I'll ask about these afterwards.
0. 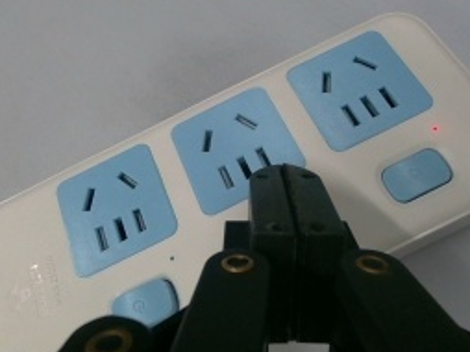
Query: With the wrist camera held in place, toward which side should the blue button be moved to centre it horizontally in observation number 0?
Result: left
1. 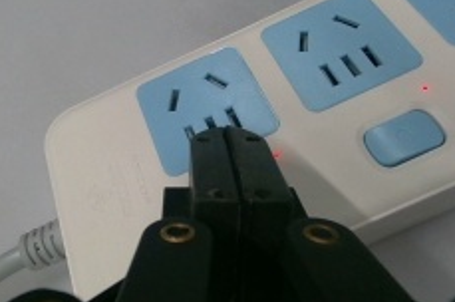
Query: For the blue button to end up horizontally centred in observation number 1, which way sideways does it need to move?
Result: left
